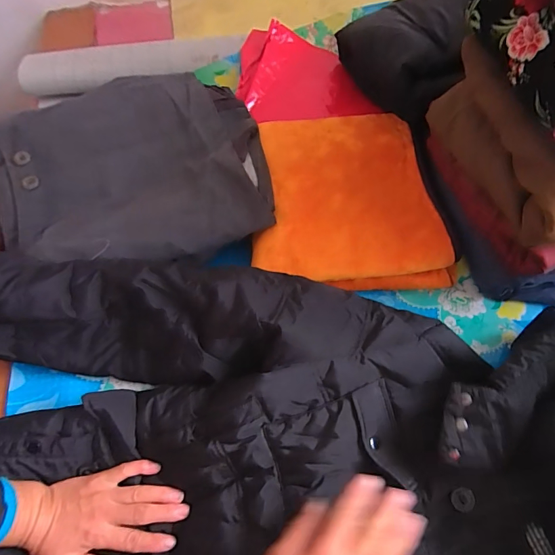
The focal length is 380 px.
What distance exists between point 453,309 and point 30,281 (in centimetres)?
56.8

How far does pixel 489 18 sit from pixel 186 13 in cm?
85.8

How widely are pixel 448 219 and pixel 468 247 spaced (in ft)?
0.36

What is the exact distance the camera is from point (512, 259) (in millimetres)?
450

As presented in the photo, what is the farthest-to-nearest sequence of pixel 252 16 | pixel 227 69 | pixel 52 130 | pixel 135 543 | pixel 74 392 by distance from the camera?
pixel 252 16
pixel 227 69
pixel 52 130
pixel 74 392
pixel 135 543

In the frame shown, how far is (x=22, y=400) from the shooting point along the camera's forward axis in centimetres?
53.0

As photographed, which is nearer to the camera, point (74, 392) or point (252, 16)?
point (74, 392)

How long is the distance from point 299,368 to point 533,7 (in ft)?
1.48

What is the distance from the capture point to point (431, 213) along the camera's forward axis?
544 mm

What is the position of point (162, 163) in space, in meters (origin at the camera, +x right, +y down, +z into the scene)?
(-0.183, -0.185, 0.643)

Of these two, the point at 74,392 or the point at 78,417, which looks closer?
the point at 78,417

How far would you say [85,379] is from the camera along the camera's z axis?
54.3cm

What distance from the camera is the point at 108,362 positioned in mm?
528

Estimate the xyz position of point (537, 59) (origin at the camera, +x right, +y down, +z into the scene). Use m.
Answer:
(0.258, -0.216, 0.356)

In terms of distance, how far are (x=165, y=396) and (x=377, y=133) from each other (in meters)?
0.52

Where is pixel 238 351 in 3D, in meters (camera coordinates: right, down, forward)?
(-0.045, 0.090, 0.460)

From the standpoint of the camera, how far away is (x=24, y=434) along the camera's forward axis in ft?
1.57

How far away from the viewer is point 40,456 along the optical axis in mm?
465

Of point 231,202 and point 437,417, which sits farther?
point 231,202

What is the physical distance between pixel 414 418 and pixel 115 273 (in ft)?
1.35

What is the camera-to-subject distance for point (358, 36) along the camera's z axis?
671mm

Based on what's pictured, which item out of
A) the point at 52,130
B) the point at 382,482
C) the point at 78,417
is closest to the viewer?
the point at 382,482

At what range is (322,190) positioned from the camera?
577 millimetres
